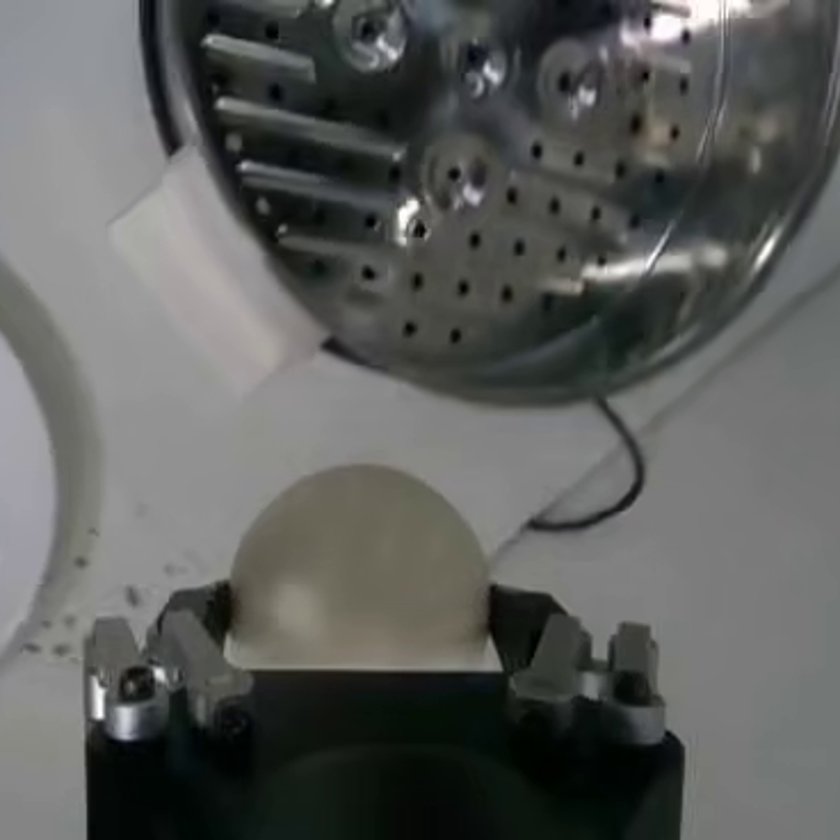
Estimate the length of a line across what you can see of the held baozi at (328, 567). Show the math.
True size ≈ 7.7 cm
Edge pixels: (233, 567), (487, 567)
Apparent size = 487 − 233 = 254 px
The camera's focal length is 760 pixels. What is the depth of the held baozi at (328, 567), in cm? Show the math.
Distance from the camera = focal length × true size ÷ apparent size = 760 × 7.7 ÷ 254 = 23.0 cm
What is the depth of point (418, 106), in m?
0.339
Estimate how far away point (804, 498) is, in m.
0.649
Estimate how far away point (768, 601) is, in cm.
65.9
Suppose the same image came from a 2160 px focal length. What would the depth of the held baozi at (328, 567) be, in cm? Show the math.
Distance from the camera = focal length × true size ÷ apparent size = 2160 × 7.7 ÷ 254 = 65.5 cm
